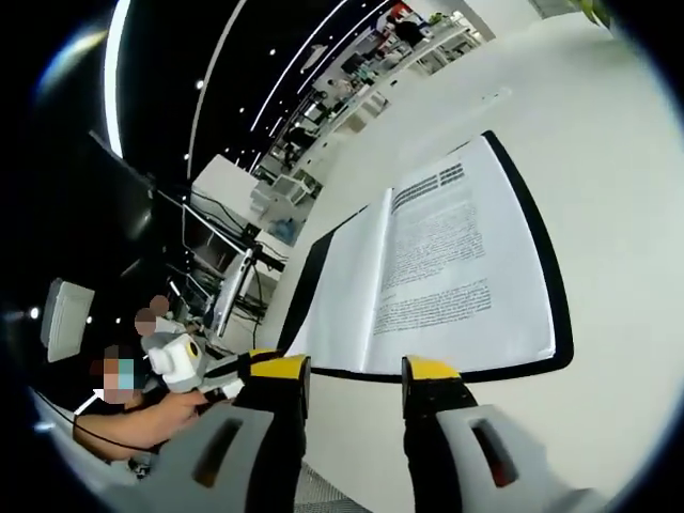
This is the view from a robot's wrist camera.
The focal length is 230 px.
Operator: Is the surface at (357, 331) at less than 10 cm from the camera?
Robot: no
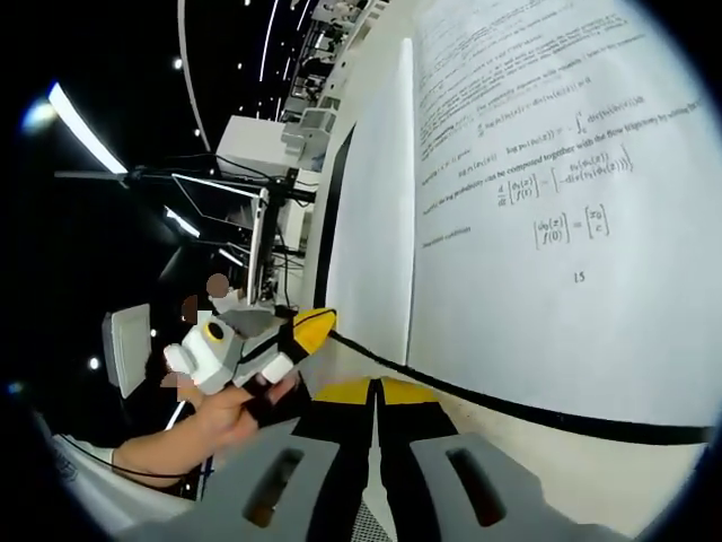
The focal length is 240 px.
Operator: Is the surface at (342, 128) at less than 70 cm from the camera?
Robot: yes
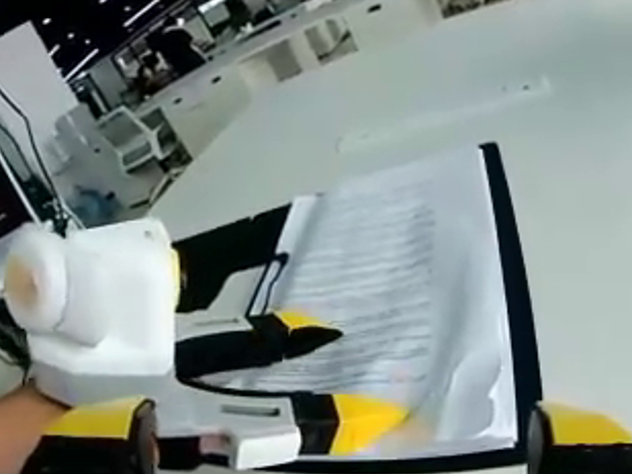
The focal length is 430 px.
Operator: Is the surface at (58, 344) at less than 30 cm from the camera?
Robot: yes
